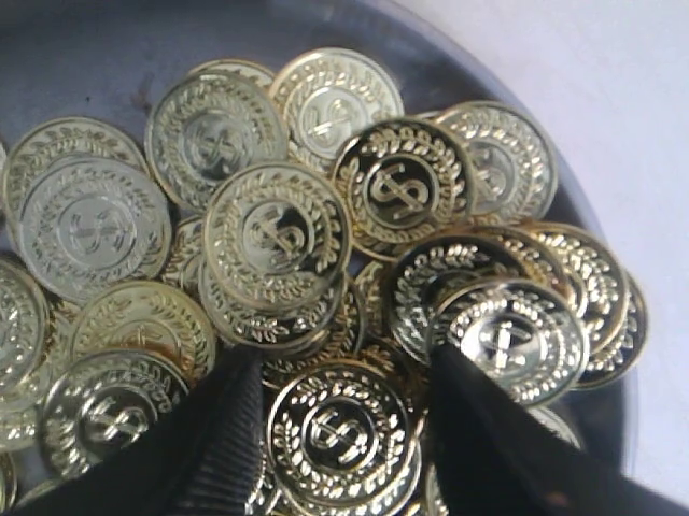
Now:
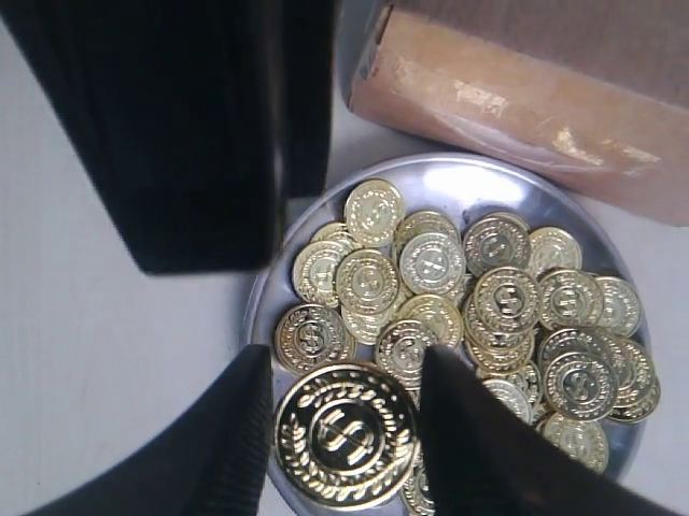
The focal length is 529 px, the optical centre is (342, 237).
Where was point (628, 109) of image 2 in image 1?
out of view
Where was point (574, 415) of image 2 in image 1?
hidden
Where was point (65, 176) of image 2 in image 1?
out of view
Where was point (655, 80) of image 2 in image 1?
out of view
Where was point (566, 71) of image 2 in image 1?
out of view
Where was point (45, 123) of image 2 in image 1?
out of view
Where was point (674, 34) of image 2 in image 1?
out of view
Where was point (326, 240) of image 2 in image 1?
out of view
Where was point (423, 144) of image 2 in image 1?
out of view
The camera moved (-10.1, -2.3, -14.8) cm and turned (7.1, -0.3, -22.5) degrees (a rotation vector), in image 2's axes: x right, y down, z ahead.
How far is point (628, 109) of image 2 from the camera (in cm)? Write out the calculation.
Match in image 1: out of view, so can't triangulate
Estimated depth ≈ 19.5 cm
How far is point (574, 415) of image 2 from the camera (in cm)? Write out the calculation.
Match in image 1: hidden, so can't triangulate
Estimated depth ≈ 26.4 cm
